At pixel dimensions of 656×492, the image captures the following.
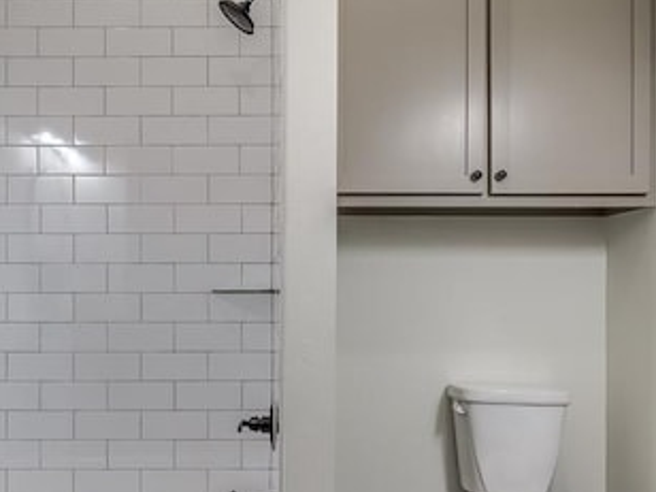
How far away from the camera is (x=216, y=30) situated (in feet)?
8.51

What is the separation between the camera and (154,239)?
8.31ft

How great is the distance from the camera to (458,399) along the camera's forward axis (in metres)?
2.52

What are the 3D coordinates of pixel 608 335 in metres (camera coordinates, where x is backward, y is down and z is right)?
(-2.73, 0.35, 1.04)

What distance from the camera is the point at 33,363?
8.02 ft

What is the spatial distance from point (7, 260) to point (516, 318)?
192 centimetres

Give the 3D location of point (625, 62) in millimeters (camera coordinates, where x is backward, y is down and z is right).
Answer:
(-2434, -583, 948)

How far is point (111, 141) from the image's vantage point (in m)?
2.53

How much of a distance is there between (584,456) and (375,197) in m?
1.30

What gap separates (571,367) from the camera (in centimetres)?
272

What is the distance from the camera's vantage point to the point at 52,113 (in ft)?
8.23

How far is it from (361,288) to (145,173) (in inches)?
36.0

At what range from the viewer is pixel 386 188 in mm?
2360

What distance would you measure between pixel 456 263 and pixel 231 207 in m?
0.88

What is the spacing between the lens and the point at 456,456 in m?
2.65

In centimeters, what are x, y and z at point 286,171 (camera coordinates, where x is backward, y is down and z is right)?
(-162, -17, -10)

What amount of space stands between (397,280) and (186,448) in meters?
1.01

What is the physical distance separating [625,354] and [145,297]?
1.74 m
